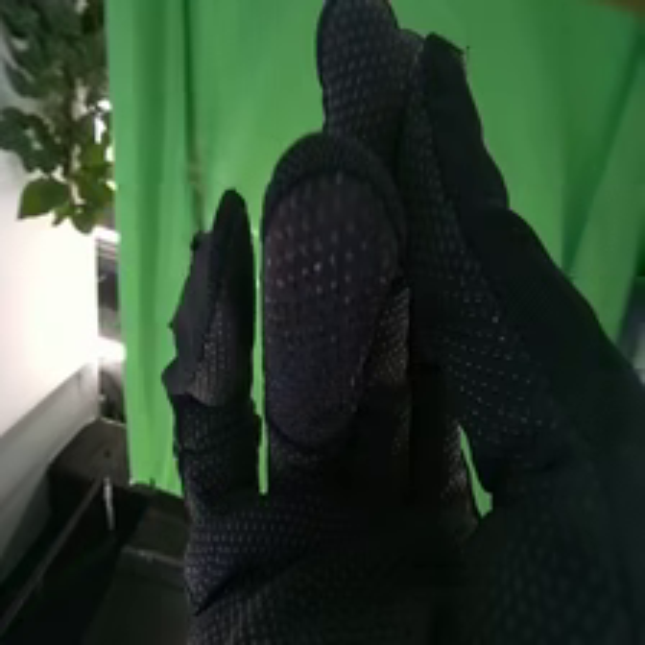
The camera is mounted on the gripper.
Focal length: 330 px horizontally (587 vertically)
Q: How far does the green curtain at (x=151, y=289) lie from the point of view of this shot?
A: 121.8cm
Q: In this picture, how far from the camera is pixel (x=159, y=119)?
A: 112.1cm
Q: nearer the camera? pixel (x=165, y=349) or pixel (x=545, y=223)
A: Pixel (x=545, y=223)
